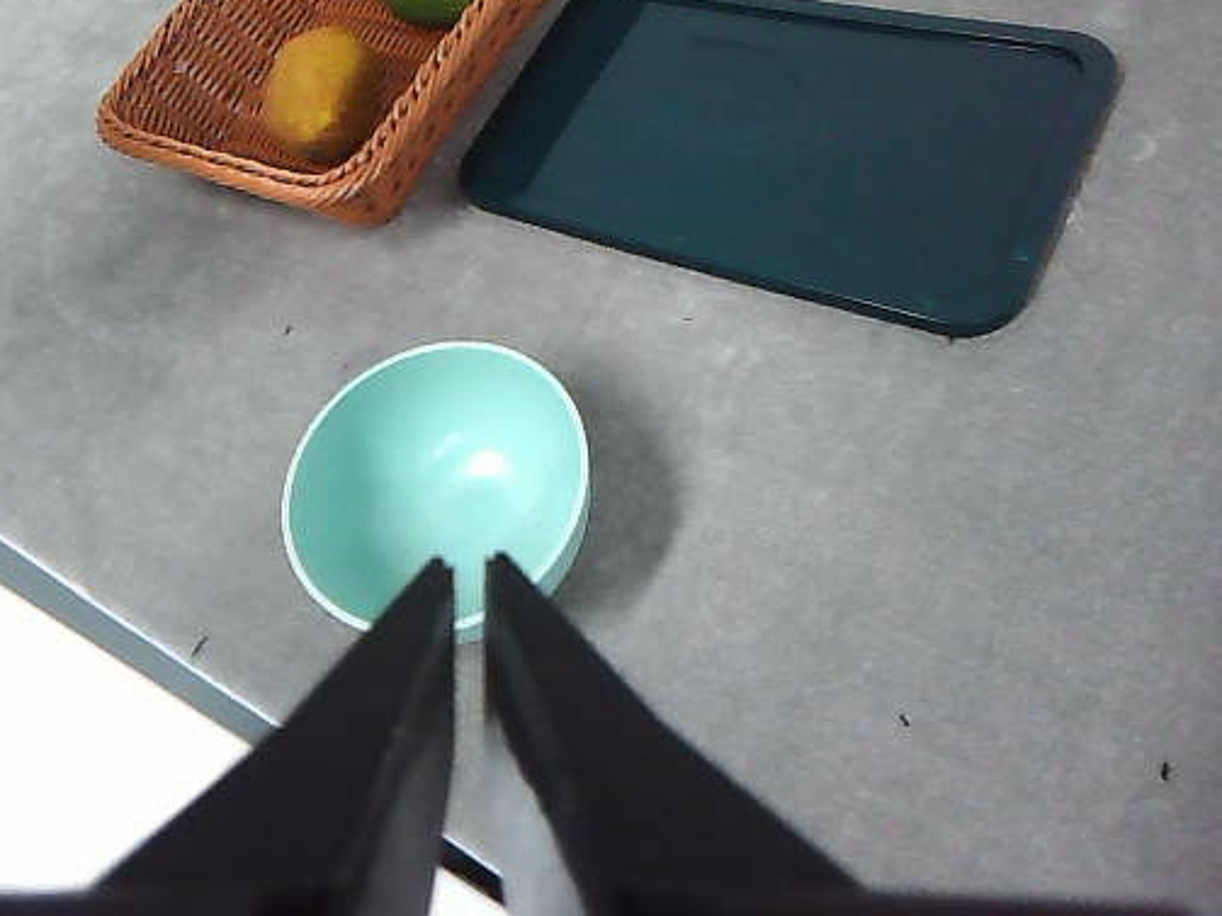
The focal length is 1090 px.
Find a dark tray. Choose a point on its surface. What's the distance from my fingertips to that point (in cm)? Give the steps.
Where the fingertips would meet: pixel (472, 592), depth ≈ 12.3 cm
Dark tray: pixel (868, 161), depth ≈ 48.2 cm
Forward = object depth - fingertip depth = 48.2 - 12.3 = 35.9 cm
Right of the fingertips ≈ 17.6 cm
Down from the fingertips ≈ -10.3 cm
Straight-line distance = √(forward² + right² + down²) = √(35.9² + 17.6² + (-10.3)²) = 41.3 cm
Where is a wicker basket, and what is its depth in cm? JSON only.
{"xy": [183, 103], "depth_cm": 61.9}
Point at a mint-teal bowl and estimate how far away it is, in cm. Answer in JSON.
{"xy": [453, 455], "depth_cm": 45.9}
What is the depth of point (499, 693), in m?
0.10
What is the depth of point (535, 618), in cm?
10.4
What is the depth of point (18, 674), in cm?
47.9
